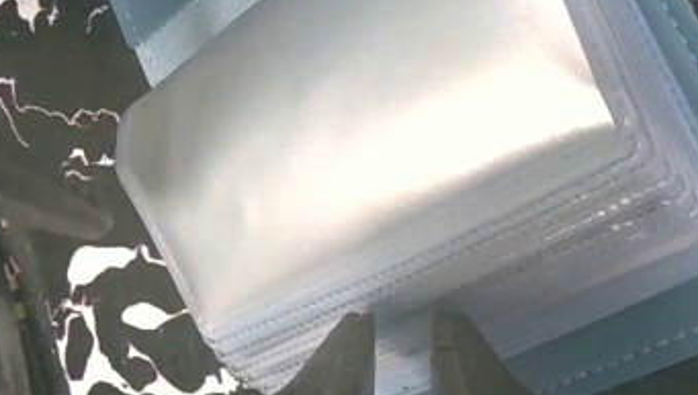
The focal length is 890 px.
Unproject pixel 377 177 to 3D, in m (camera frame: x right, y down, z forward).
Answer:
(0.005, -0.003, 0.139)

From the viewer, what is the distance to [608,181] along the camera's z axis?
12.2 cm

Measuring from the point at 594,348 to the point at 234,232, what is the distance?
65mm

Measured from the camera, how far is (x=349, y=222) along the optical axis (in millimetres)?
143

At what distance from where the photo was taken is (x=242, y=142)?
15.5 cm

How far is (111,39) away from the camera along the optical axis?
203 millimetres

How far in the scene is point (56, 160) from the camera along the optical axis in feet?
0.72

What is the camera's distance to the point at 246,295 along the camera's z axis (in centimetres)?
15.8

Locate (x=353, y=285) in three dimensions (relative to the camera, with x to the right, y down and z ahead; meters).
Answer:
(0.001, 0.015, 0.147)

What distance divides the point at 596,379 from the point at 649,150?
0.05m

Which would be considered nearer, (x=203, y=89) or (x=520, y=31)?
(x=520, y=31)

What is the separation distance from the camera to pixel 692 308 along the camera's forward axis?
0.446 ft

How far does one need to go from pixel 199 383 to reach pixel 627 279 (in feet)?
0.36

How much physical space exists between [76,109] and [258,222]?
0.08 meters

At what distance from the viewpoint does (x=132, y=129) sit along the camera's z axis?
172 mm

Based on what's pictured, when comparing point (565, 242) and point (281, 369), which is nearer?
point (565, 242)

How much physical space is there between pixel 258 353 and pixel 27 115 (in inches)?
3.88

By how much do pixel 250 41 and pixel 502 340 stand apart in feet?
0.22

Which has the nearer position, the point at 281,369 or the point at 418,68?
the point at 418,68

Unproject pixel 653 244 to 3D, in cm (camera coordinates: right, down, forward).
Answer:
(4.5, 0.7, 12.8)

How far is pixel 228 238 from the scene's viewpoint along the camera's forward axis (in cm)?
15.9
